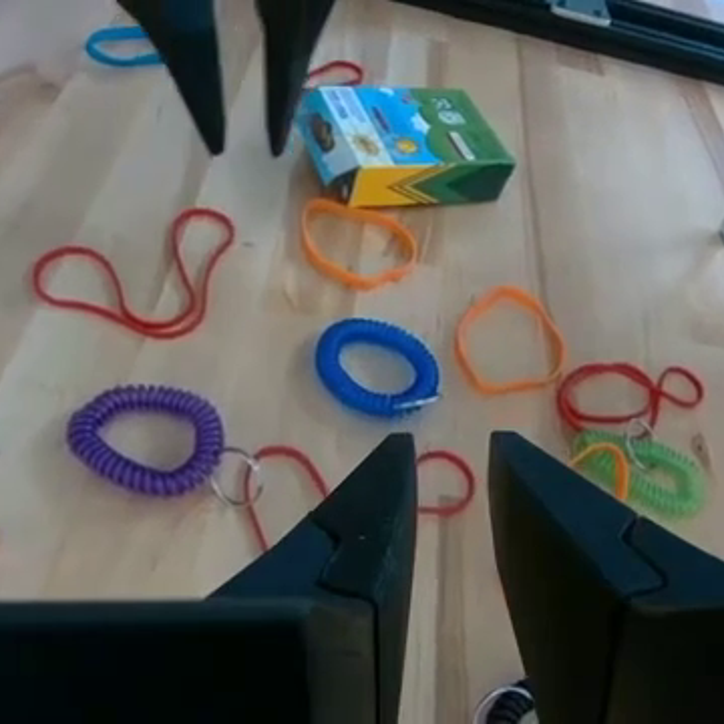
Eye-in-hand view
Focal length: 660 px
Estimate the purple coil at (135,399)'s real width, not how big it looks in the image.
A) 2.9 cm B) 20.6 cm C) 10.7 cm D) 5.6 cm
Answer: D) 5.6 cm
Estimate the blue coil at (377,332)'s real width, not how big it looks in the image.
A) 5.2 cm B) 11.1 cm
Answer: A) 5.2 cm
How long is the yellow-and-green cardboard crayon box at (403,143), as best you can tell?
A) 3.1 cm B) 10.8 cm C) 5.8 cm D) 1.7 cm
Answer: B) 10.8 cm
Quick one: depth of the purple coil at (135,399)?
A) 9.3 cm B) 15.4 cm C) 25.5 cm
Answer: C) 25.5 cm
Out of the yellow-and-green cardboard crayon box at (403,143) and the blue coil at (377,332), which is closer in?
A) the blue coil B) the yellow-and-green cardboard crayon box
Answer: A) the blue coil
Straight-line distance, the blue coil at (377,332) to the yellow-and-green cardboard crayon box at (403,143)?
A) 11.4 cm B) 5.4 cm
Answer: A) 11.4 cm
